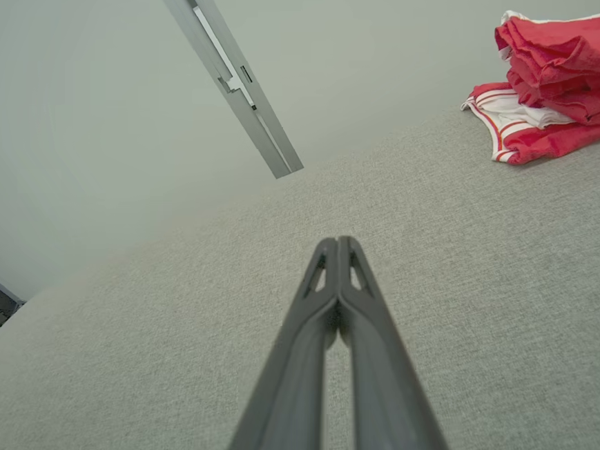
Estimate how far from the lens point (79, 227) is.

973mm.

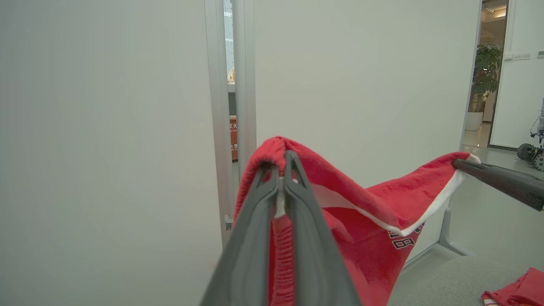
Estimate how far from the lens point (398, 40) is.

514mm.

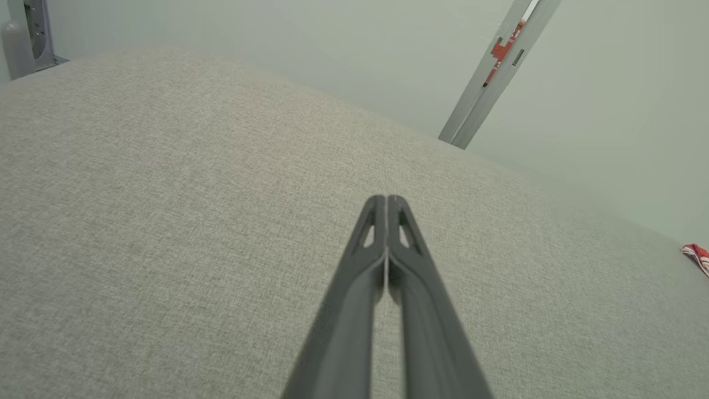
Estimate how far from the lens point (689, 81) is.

609mm.

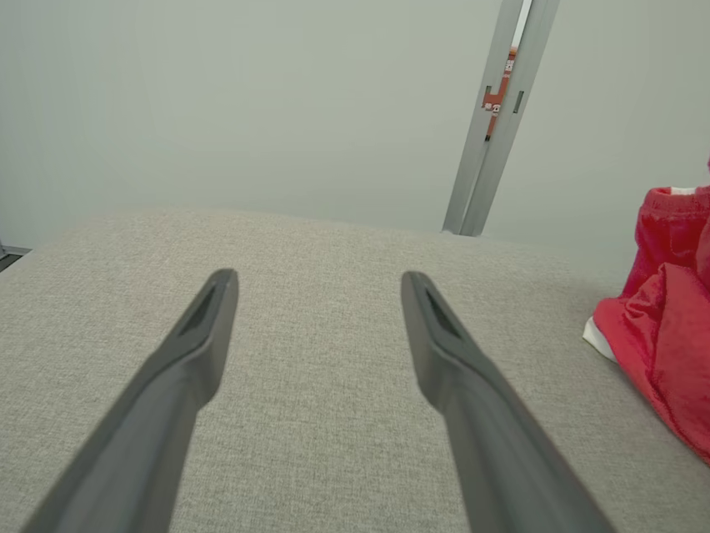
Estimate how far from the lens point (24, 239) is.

831mm.

